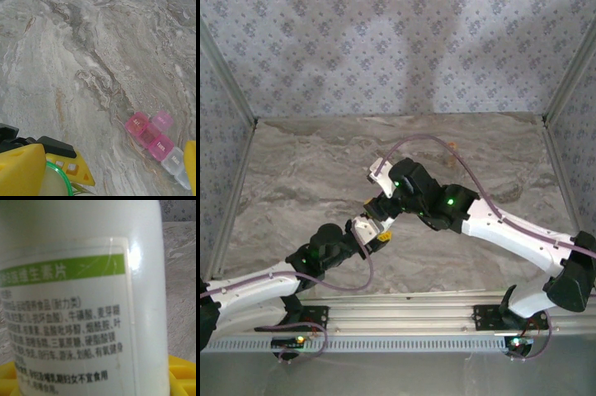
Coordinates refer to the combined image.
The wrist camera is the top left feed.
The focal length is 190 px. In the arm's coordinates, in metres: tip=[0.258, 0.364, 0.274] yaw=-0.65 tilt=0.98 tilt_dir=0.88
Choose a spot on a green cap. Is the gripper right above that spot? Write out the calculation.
Green cap: pixel (57, 176)
Where the gripper would land: (105, 180)
Error right in the picture ≈ -0.038 m
Error up in the picture ≈ -0.008 m (measured in the arm's xy plane; from this camera angle, the point appears above the landing spot)
Picture right, in the arm's axes = (cos(yaw), sin(yaw)) = (cos(-0.65), sin(-0.65)) = (0.796, -0.605)
Picture up, in the arm's axes = (-sin(yaw), cos(yaw)) = (0.605, 0.796)
Move = error right × picture right + error up × picture up = -0.038 × (0.796, -0.605) + (-0.008) × (0.605, 0.796) = (-0.035, 0.017) m
New position = tip + move = (0.258, 0.364) + (-0.035, 0.017) = (0.223, 0.381) m
Length of the move = √((-0.035)² + 0.017²) = 0.039 m
Lined up (within 0.02 m)? 0.039 ≥ 0.02, so no
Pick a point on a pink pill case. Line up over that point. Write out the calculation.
Pink pill case: pixel (156, 142)
Where the gripper would land: (105, 180)
Error right in the picture ≈ 0.086 m
Error up in the picture ≈ 0.055 m
Picture right, in the arm's axes = (cos(yaw), sin(yaw)) = (cos(-0.65), sin(-0.65)) = (0.796, -0.605)
Picture up, in the arm's axes = (-sin(yaw), cos(yaw)) = (0.605, 0.796)
Move = error right × picture right + error up × picture up = 0.086 × (0.796, -0.605) + 0.055 × (0.605, 0.796) = (0.102, -0.008) m
New position = tip + move = (0.258, 0.364) + (0.102, -0.008) = (0.360, 0.356) m
Length of the move = √(0.102² + (-0.008)²) = 0.102 m
Lined up before the move (within 0.02 m)? 0.102 ≥ 0.02, so no
